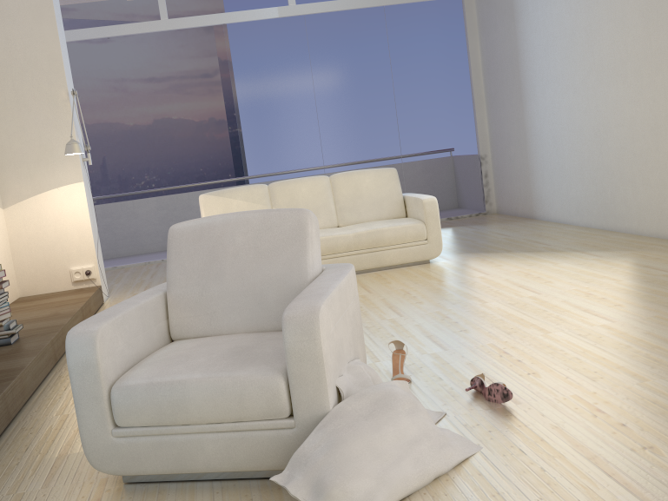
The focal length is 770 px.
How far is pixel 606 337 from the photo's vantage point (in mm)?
3755

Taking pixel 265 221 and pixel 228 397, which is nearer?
pixel 228 397

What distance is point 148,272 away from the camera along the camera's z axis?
8.60 metres

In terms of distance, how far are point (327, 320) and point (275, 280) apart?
1.80 feet

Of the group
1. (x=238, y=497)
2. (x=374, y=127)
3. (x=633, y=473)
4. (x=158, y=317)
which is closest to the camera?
(x=633, y=473)

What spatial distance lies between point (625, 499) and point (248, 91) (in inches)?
311

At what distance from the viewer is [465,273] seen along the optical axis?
19.5ft

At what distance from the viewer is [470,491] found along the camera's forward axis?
2317 mm

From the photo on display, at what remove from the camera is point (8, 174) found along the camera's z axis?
21.5 ft

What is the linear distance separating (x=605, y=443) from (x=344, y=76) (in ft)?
24.8

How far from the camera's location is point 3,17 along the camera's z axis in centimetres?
642

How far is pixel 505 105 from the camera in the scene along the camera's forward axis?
917cm

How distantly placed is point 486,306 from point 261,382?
8.24 feet

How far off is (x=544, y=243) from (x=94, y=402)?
5131 millimetres

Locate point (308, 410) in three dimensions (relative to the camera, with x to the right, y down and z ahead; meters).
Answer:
(-0.08, 0.52, 2.49)

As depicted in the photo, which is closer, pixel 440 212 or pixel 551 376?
pixel 551 376

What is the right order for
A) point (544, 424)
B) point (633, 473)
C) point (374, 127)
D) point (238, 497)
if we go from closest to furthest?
point (633, 473) → point (238, 497) → point (544, 424) → point (374, 127)

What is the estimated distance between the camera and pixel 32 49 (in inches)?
255

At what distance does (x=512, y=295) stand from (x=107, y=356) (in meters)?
3.01

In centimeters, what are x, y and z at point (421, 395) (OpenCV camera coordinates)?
(37, 61, 324)

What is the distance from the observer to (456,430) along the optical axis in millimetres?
2809

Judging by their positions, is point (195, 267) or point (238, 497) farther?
point (195, 267)

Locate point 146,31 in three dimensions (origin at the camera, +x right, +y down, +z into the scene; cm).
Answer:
(-222, -259, 907)
